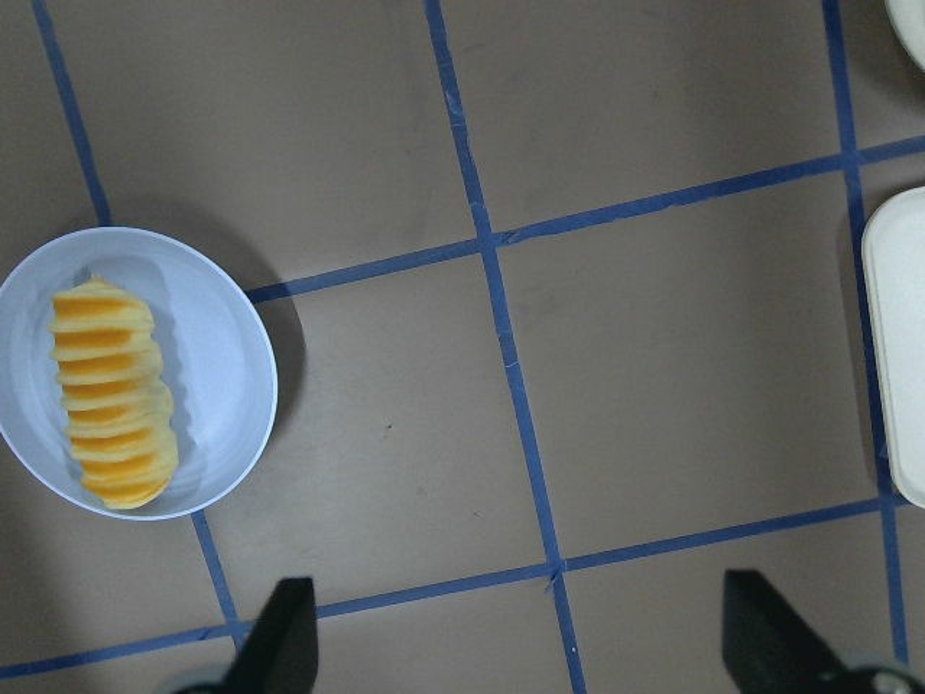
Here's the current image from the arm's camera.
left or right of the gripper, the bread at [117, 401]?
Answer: left
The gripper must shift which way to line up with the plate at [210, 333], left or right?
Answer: left
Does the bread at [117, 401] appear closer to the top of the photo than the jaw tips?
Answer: yes
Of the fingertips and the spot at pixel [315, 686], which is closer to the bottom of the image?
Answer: the spot at pixel [315, 686]
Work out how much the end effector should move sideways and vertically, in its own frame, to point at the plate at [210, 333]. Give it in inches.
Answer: left 7.4, up 1.3
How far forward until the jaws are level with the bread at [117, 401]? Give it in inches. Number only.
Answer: 10.6
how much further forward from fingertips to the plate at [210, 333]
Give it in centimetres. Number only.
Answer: 30.5
